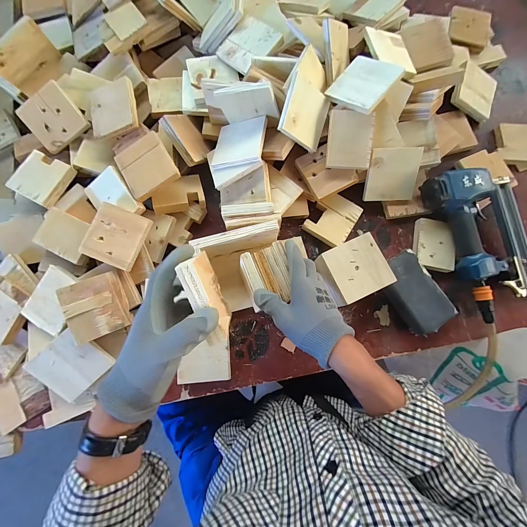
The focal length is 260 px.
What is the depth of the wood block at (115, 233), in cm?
42.5
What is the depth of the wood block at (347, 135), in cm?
45.4
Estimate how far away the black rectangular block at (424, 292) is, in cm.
47.1
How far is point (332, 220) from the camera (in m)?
0.491
